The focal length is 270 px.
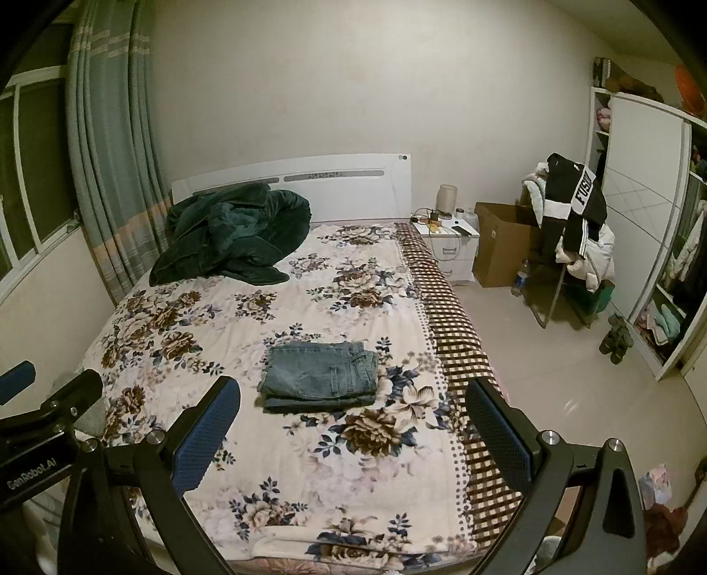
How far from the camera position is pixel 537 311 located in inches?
68.67

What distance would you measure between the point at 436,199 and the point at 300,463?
1985 millimetres

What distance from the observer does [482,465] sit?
1.863 ft

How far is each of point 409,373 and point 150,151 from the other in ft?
7.684

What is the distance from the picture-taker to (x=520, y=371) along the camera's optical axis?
4.506 ft

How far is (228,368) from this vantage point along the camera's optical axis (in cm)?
87.7

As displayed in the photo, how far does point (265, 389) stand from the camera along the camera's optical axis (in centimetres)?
72.8

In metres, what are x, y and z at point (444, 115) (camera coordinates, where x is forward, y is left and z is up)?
(1.569, -0.697, 1.324)

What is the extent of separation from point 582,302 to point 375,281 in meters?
1.913

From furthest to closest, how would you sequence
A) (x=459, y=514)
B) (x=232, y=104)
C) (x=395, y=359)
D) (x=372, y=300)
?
(x=232, y=104) → (x=372, y=300) → (x=395, y=359) → (x=459, y=514)

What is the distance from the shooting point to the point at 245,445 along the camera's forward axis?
65.3 cm

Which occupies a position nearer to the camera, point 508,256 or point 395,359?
point 395,359

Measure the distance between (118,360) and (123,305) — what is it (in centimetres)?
47.2

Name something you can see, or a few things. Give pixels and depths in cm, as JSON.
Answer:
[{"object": "pants", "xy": [321, 372], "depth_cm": 80.0}, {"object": "nightstand", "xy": [451, 243], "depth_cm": 182.7}]

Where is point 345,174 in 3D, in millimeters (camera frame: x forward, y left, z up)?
(1814, 26, 887)

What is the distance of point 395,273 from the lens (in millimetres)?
1327

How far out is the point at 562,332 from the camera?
1569mm

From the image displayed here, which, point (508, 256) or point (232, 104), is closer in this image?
point (232, 104)
